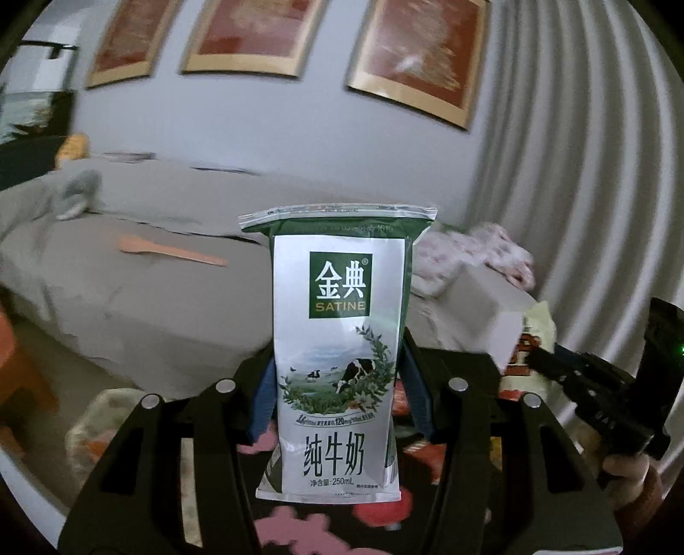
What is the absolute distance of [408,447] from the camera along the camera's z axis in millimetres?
334

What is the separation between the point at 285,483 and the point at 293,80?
1.413m

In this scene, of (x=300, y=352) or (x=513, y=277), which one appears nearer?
(x=300, y=352)

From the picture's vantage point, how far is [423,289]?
94.2 centimetres

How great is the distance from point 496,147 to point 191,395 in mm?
1669

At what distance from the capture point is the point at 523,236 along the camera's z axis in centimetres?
93.2

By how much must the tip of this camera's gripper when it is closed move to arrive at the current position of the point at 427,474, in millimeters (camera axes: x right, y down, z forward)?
(133, 270, 160)

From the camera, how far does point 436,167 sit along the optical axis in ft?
4.067

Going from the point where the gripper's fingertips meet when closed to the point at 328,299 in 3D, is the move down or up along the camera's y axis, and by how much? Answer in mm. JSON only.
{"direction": "up", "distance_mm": 25}

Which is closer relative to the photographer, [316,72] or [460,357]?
[460,357]

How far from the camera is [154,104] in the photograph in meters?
0.968

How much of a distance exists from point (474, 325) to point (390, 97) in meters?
1.092

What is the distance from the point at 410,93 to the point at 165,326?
1394 mm

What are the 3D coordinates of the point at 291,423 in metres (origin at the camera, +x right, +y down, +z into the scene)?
(-0.020, 0.064, 0.097)

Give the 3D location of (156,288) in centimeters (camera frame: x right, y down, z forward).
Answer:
(-53.2, 4.6, 63.1)

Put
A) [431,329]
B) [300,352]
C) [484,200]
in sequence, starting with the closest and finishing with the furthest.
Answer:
[300,352] < [431,329] < [484,200]

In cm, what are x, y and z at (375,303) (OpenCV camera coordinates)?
(1.5, 1.2, 10.4)

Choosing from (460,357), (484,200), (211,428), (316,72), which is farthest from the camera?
(484,200)

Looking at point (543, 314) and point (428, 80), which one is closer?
point (543, 314)

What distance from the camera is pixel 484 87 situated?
40.25 inches

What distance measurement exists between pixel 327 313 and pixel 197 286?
72.0 centimetres

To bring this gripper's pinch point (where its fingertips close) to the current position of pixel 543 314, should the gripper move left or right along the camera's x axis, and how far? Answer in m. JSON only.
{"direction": "right", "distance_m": 0.181}

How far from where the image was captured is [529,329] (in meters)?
0.171

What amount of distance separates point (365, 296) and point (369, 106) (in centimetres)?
130.4

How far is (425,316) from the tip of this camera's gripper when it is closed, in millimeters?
780

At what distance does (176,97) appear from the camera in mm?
978

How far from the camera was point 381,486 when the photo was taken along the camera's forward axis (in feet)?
0.342
